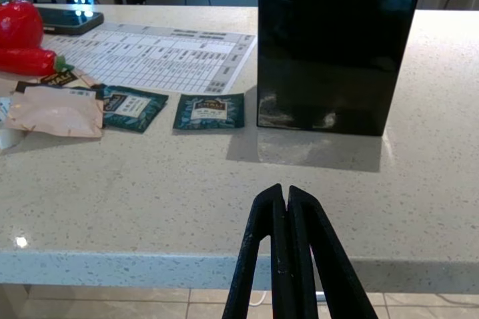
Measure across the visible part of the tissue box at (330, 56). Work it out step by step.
Actual size ≈ 13.4 cm
Endpoints: (258, 56), (402, 57)
Size in pixels = √((402 − 258)² + (57 − 56)²) = 144 px
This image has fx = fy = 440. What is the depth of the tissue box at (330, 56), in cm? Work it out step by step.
Distance = focal length × actual size ÷ size in pixels = 440 × 13.4 ÷ 144 = 40.9 cm
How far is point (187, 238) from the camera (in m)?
0.344
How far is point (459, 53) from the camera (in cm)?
62.7
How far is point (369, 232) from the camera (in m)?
0.352
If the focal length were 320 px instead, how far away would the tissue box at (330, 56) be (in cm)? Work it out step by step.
Distance = focal length × actual size ÷ size in pixels = 320 × 13.4 ÷ 144 = 29.8 cm
